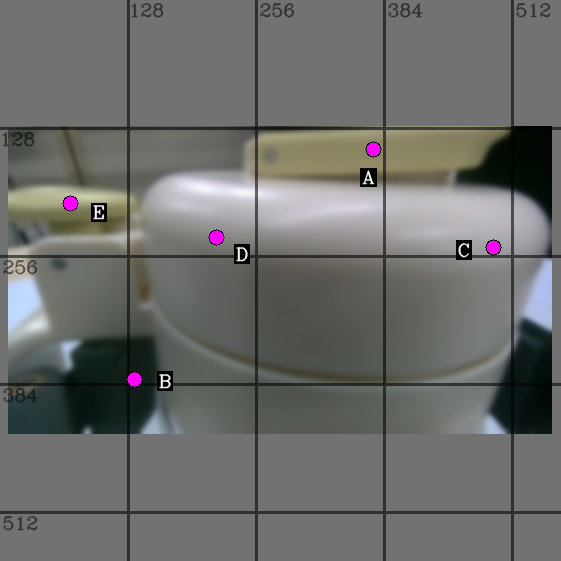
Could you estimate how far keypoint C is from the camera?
4.5 cm.

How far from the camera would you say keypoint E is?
Roughly 5.8 cm.

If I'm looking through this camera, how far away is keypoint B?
Around 6.7 cm.

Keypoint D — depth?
Its depth is about 4.5 cm.

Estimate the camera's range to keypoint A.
5.3 cm.

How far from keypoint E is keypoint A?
About 6.3 cm apart.

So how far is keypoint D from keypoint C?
I get 4.5 cm.

